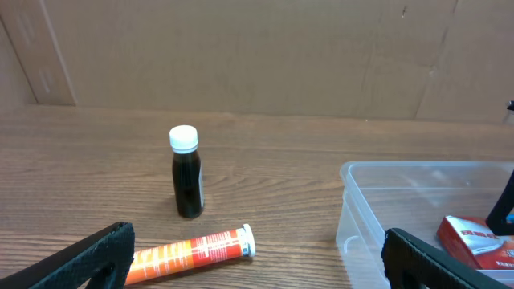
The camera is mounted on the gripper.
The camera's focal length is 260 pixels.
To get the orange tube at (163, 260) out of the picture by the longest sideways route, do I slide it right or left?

right

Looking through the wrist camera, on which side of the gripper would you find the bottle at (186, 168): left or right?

left

